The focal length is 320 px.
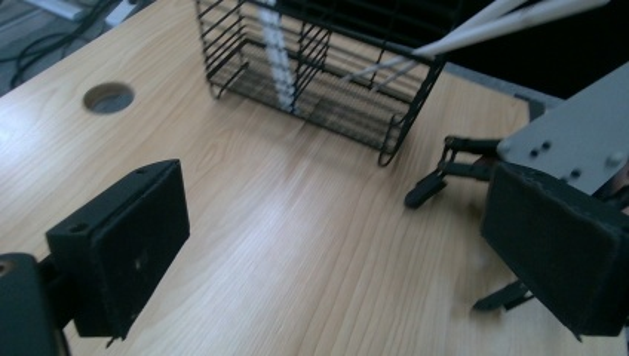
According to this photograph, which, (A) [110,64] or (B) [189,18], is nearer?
(A) [110,64]

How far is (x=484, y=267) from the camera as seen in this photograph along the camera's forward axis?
0.277m

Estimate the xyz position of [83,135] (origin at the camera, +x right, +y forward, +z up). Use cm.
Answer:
(-22.1, 30.6, 4.1)

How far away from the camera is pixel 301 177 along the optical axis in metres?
0.307

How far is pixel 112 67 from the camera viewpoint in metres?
0.363

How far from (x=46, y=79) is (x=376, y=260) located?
0.388 meters

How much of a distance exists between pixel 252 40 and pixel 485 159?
28.1 centimetres

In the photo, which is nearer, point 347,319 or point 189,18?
point 347,319

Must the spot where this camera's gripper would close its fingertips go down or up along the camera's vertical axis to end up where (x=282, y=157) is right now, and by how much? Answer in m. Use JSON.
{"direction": "up", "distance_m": 0.022}

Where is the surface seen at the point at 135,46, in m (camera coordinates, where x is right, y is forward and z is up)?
(-0.217, 0.389, 0.160)

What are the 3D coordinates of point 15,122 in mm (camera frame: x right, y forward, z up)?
(-286, 306, 53)

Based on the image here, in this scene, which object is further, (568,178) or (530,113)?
(530,113)

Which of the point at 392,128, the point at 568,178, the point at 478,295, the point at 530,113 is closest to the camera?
the point at 568,178

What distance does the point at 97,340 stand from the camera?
21.3cm

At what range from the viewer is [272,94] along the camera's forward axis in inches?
14.33

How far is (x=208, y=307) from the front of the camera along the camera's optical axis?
23.2 centimetres

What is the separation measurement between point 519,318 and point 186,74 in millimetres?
404

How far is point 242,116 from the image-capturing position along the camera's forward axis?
13.48 inches

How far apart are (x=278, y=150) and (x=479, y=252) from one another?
20.9cm

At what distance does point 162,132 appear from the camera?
0.318 meters

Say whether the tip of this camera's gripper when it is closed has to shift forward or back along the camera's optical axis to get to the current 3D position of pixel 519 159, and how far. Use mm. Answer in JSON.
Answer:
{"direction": "forward", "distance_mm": 87}

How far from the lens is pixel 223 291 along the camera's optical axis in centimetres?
24.0

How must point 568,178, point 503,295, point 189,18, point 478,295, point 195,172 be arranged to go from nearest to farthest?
point 568,178
point 503,295
point 478,295
point 195,172
point 189,18

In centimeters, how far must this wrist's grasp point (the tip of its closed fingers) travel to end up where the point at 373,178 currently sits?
21.0

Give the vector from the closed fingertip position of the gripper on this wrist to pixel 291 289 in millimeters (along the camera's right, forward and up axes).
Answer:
(-27, 135, -84)

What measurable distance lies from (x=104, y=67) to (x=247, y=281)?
30.0 cm

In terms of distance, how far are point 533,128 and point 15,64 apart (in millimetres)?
1663
